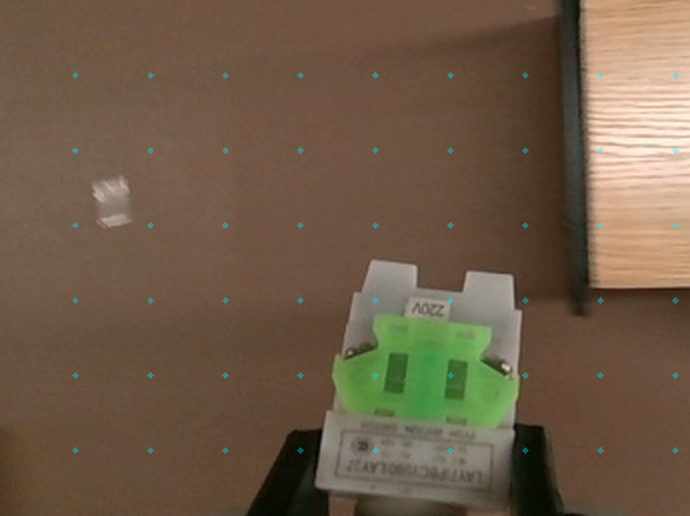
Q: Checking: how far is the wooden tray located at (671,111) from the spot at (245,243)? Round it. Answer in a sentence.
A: The distance of the wooden tray located at (671,111) from the spot at (245,243) is about 31 centimeters.
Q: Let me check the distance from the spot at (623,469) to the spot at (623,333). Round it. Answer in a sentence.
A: Taking depth into account, the spot at (623,469) and the spot at (623,333) are 8 centimeters apart.
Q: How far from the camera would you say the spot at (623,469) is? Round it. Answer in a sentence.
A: The estimated depth of the spot at (623,469) from the camera is 47 centimeters.
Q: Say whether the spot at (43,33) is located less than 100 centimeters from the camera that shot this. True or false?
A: true
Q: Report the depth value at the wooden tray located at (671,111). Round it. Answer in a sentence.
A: In camera coordinates, the wooden tray located at (671,111) has a depth of 30 centimeters.
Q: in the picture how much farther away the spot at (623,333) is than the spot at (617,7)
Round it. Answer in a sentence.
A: The spot at (623,333) sits deeper in the scene than the spot at (617,7), by 17 centimeters.
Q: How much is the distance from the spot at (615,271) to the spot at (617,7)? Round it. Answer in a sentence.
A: Taking depth into account, the spot at (615,271) and the spot at (617,7) are 11 centimeters apart.
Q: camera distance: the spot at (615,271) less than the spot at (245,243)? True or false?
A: true
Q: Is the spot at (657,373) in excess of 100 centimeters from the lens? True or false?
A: false
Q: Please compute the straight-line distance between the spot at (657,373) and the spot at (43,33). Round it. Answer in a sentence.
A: The distance from the spot at (657,373) to the spot at (43,33) is 48 centimeters.
